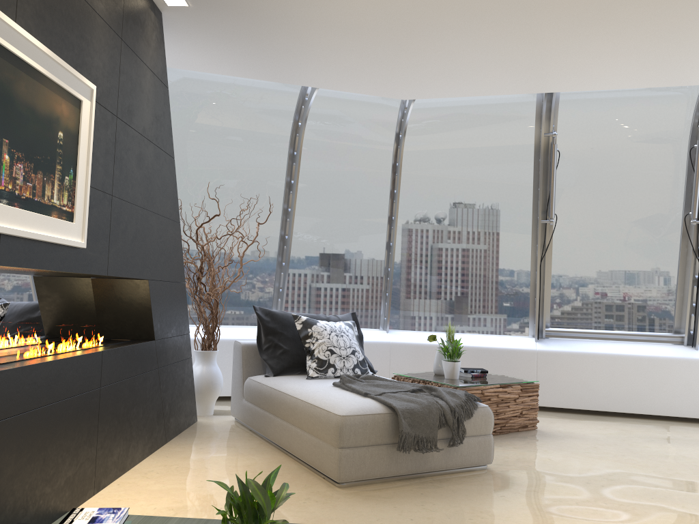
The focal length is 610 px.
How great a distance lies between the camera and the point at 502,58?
4478mm

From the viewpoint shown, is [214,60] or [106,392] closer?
[106,392]

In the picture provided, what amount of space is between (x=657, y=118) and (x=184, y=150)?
468 centimetres

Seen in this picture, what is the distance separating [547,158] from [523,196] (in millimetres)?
467

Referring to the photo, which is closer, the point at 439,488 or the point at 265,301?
the point at 439,488

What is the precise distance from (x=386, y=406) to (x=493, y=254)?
11.2 ft

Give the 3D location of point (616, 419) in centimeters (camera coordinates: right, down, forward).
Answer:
(261, 154, 591)

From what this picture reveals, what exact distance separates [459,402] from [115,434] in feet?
6.84

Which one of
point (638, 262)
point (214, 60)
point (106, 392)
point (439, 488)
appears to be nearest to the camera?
point (106, 392)

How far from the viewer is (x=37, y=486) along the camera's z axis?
263 cm

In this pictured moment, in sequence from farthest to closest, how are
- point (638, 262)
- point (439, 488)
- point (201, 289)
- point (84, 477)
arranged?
point (638, 262), point (201, 289), point (439, 488), point (84, 477)

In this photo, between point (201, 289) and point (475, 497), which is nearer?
point (475, 497)

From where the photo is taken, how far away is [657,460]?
4.38m

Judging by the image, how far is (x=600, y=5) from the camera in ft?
11.9

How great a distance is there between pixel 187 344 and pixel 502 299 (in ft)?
11.9

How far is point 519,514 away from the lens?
3135 mm

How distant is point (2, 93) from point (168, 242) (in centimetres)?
203

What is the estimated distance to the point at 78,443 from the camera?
2.99 meters

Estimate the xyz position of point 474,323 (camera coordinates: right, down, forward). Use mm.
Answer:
(1424, 698, 6919)

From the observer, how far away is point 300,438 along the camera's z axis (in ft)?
12.8

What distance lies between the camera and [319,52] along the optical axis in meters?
4.50

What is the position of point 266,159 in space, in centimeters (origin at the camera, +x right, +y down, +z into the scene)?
(-87, -108, 634)

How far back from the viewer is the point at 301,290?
6803mm
